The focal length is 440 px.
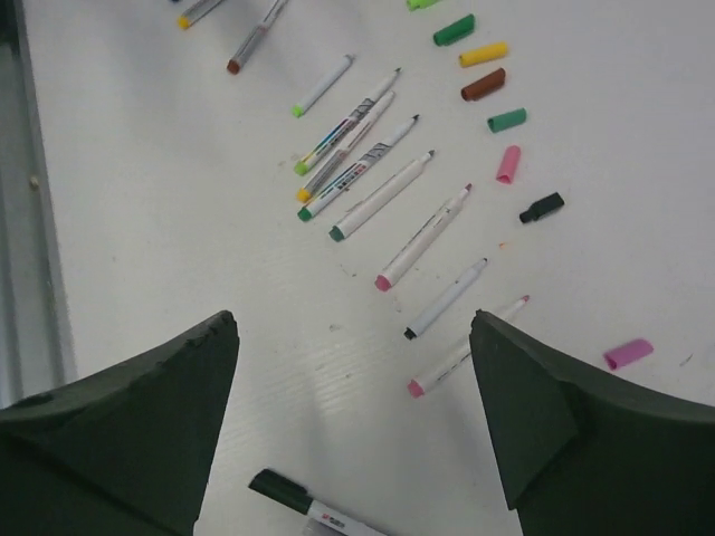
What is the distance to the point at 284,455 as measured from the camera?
29.1 centimetres

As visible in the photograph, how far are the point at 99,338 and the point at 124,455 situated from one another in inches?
11.10

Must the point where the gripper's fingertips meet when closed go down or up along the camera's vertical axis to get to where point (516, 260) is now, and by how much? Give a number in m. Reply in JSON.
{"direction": "up", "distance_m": 0.026}

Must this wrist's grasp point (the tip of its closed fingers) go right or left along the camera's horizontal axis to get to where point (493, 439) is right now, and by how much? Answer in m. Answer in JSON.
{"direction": "right", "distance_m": 0.041}

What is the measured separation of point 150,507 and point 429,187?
30.4cm

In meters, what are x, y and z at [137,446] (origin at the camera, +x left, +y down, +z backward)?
(0.043, 0.034, -0.083)

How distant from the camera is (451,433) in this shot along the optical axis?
0.293m

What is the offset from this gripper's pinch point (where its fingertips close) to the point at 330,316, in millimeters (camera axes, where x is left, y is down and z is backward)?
(20, 16, -170)

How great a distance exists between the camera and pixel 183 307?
12.73 inches

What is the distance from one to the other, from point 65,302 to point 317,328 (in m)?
0.194

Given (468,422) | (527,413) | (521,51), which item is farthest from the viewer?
(521,51)

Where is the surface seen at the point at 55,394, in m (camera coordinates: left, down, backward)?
(0.057, 0.023, -0.080)

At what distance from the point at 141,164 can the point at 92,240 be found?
0.243 ft

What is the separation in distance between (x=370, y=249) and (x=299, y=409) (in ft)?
0.418

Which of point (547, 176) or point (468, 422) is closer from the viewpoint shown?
point (468, 422)

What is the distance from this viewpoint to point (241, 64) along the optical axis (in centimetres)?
38.9

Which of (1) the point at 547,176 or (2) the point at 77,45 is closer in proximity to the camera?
(1) the point at 547,176

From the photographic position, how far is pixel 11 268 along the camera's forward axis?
339 millimetres

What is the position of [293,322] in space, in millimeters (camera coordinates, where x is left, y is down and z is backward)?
(48, 37, -319)

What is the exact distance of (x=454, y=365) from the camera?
0.303 m

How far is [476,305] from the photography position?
320mm

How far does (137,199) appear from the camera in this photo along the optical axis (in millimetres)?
352

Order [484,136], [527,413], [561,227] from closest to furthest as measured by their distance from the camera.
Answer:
1. [527,413]
2. [561,227]
3. [484,136]

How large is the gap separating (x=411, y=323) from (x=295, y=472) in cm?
12.7

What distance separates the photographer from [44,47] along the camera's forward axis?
40.4 centimetres

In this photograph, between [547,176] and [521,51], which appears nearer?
[547,176]

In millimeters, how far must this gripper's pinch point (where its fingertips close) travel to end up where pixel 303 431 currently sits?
176
